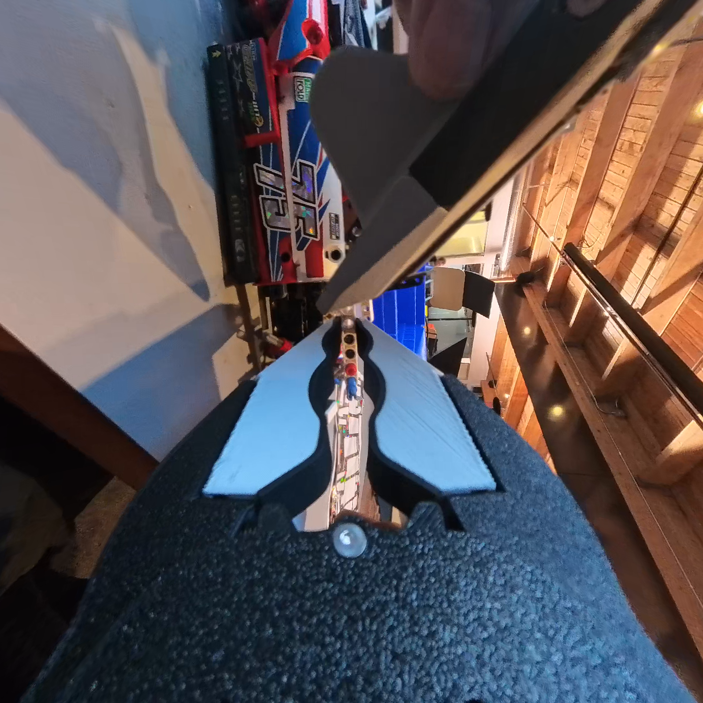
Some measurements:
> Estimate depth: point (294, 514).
73 mm
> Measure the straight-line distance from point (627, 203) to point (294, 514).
5350 mm
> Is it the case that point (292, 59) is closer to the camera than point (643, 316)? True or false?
True
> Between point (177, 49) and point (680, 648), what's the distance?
4744 mm
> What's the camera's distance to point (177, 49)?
111 mm
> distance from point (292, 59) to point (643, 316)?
4665 mm
